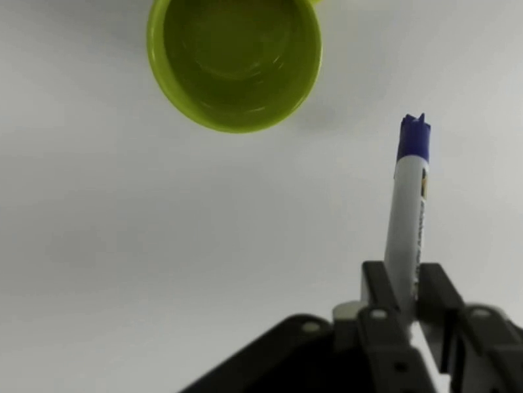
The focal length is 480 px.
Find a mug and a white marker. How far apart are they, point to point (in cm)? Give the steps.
Mug: pixel (234, 109), depth ≈ 27.4 cm
White marker: pixel (404, 210), depth ≈ 18.4 cm
Difference across the image ≈ 10.2 cm
Depth difference = 27.4 - 18.4 = 9.0 cm
Distance = sqrt(difference across the image^2 + depth difference^2) = sqrt(10.2^2 + 9.0^2) = 13.6 cm
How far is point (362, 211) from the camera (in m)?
0.404
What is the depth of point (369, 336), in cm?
11.7
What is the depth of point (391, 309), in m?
0.131
